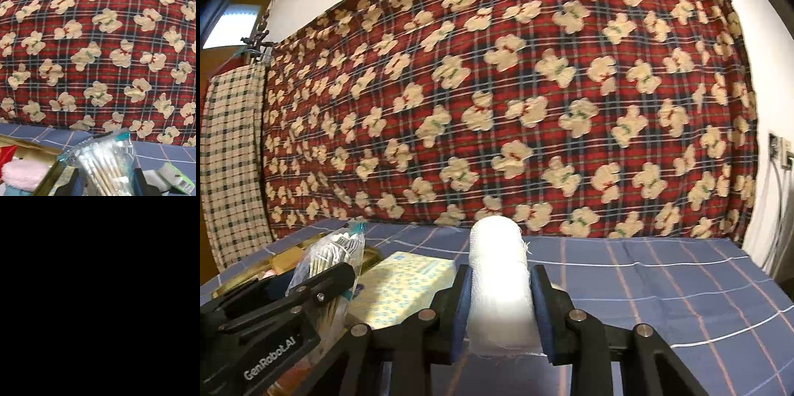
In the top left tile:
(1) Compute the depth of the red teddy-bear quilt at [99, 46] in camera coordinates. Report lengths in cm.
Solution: Approximately 41.1 cm
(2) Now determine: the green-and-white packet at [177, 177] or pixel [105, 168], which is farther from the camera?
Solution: The green-and-white packet at [177, 177]
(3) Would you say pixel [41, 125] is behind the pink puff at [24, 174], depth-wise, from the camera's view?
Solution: Yes
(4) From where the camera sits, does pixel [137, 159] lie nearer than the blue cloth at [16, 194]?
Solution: No
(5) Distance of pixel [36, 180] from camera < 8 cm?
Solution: No
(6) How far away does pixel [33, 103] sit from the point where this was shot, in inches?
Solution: Approximately 17.7 in
